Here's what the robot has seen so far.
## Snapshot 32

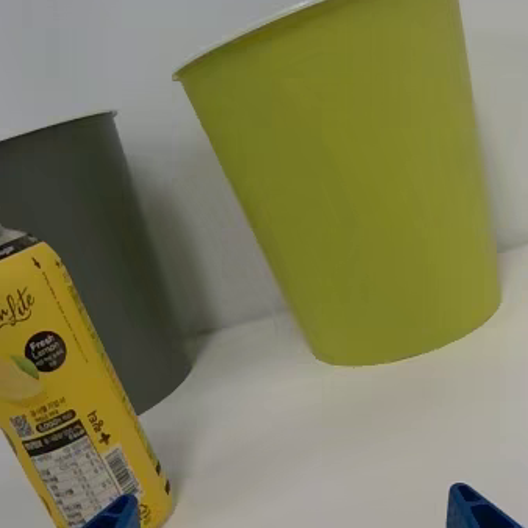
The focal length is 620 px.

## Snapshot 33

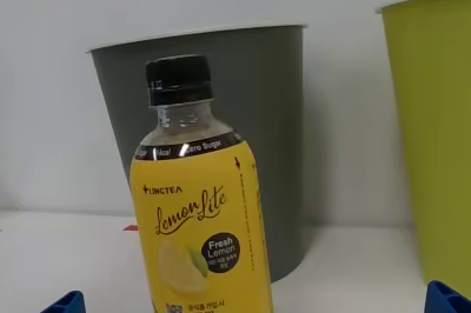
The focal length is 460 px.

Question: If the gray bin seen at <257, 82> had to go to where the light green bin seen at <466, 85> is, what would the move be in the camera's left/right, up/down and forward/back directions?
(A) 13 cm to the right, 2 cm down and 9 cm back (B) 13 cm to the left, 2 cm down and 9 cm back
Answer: A

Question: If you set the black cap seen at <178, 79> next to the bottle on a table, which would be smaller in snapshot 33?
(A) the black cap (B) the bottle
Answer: A

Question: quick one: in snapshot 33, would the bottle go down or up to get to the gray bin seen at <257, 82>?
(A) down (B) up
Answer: B

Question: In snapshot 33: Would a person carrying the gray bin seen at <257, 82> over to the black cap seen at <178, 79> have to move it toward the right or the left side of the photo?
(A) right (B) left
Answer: B

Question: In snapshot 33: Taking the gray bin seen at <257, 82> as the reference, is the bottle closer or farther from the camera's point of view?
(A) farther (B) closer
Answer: B

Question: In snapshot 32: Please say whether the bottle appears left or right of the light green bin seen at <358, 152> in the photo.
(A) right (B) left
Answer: B

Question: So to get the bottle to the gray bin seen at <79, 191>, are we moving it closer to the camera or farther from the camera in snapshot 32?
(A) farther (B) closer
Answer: A

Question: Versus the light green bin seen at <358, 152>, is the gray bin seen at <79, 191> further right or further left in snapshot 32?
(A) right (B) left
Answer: B

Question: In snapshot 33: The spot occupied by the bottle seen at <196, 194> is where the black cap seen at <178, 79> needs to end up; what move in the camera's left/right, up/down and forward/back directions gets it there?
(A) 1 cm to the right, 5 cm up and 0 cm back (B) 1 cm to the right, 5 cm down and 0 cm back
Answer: B

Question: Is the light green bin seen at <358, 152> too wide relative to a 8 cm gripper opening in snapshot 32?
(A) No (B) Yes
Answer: B

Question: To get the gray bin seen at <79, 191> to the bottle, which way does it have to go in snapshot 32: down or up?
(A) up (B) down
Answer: B

